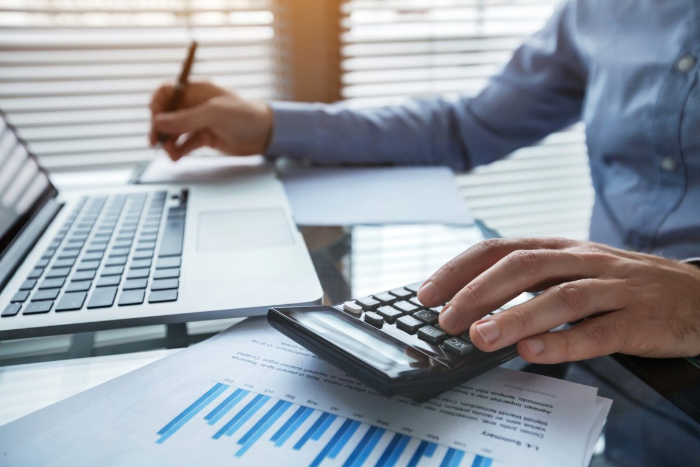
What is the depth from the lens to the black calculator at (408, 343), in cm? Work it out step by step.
Edges: (267, 313), (517, 355)
Real span across the line of sight ≈ 16.1 cm
Span in pixels = √((517 − 267)² + (355 − 313)²) = 254 px
Focal length ≈ 560 px
Distance = focal length × real span / span in pixels = 560 × 16.1 / 254 = 35.5 cm
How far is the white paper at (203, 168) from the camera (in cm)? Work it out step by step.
Edges: (144, 168), (272, 166)
Real span across the line of sight ≈ 19.1 cm
Span in pixels = √((272 − 144)² + (168 − 166)²) = 128 px
Distance = focal length × real span / span in pixels = 560 × 19.1 / 128 = 83.6 cm
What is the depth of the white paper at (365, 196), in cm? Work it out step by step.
Edges: (286, 195), (462, 195)
Real span across the line of sight ≈ 22.9 cm
Span in pixels = 462 − 286 = 176 px
Distance = focal length × real span / span in pixels = 560 × 22.9 / 176 = 72.9 cm
